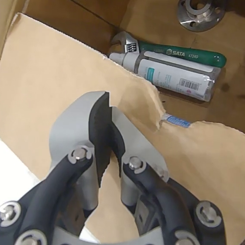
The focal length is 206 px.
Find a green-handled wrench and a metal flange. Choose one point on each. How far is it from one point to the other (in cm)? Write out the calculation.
Green-handled wrench: at (186, 54), depth ~ 24.9 cm
Metal flange: at (201, 8), depth ~ 24.3 cm
Offset in the image plane ~ 5.7 cm
Depth offset = 24.9 - 24.3 = 0.6 cm
Straight-line distance = sqrt(offset in the image plane**2 + depth offset**2) = sqrt(5.7**2 + 0.6**2) = 5.7 cm
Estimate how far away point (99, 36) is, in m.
0.287
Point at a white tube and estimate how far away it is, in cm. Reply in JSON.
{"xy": [178, 80], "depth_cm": 22.9}
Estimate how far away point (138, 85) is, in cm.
12.1
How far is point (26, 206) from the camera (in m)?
0.077
